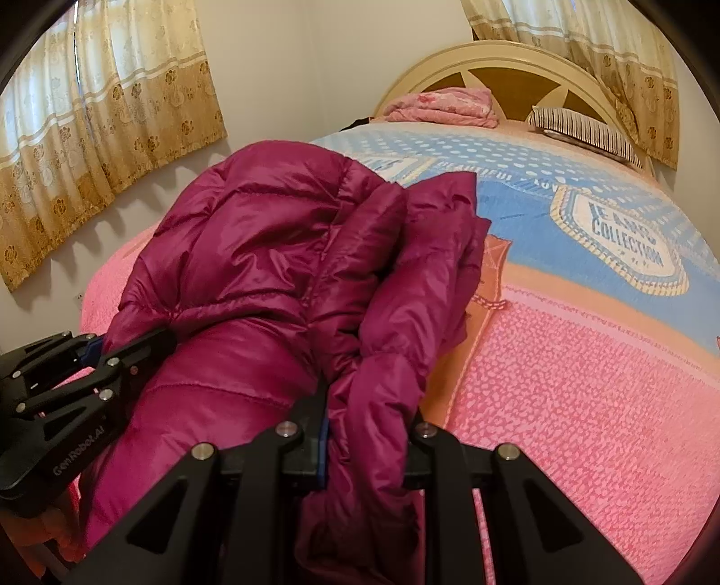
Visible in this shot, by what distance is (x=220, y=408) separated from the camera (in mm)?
89

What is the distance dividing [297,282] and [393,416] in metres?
0.080

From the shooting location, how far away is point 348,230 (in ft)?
0.352

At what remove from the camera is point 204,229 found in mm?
135

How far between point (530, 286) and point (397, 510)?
256 mm

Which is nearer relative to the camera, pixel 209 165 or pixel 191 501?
pixel 191 501

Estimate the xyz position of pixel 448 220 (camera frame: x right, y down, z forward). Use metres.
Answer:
(0.042, -0.037, 0.110)

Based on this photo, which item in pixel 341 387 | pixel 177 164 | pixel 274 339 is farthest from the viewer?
pixel 177 164

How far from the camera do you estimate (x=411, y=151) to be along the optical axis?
656mm

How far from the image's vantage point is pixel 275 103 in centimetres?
147.7

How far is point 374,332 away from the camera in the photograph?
0.293 ft

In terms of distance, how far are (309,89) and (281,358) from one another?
7.551 feet

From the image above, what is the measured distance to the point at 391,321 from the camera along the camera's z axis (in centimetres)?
8.7

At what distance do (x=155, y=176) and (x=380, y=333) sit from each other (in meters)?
1.595

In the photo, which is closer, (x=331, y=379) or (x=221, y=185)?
(x=331, y=379)

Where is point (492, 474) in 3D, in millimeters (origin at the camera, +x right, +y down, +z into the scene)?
(40, 48, 61)

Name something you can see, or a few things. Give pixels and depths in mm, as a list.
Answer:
- jacket (269, 251): 132 mm

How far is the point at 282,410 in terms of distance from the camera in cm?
9.7
